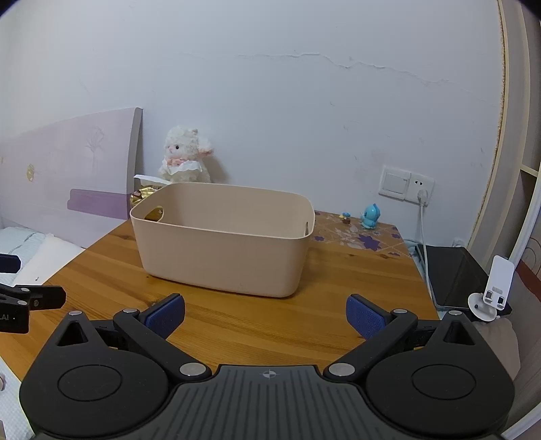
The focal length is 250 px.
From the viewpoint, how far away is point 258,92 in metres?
0.637

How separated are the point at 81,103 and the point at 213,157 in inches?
26.97

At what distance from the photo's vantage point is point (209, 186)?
1.699ft

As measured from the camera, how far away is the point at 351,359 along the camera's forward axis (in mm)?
62

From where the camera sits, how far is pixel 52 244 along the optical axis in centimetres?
86.7

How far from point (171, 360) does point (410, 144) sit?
766 mm

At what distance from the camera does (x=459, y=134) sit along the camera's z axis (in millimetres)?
555

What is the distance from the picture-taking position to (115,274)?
407mm

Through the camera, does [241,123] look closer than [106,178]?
Yes

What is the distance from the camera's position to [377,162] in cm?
66.0

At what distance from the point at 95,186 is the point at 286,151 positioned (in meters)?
0.696

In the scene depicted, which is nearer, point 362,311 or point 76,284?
point 362,311

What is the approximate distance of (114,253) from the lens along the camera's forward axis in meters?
0.466

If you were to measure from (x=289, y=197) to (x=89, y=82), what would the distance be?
958mm

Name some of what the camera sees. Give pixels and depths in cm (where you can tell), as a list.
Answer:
- lamb (184, 155): 65.0 cm
- white phone stand (493, 291)
- black tablet (453, 274): 56.4 cm
- small blue figurine (370, 216): 66.4 cm
- white cable (423, 216)

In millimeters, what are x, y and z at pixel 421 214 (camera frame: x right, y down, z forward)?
(476, -74, 685)

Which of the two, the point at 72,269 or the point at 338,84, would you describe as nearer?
the point at 72,269

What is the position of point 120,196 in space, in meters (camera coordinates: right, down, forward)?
(-0.507, -0.146, 0.756)
